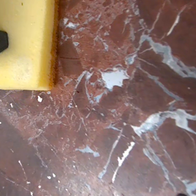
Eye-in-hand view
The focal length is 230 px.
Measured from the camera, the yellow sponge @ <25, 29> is 204 mm away.
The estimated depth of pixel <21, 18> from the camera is 207 mm.
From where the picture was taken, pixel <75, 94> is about 200 mm away.
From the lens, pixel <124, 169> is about 177 mm away.
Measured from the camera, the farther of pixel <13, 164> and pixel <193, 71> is pixel <13, 164>.
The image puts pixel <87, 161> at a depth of 192 mm.
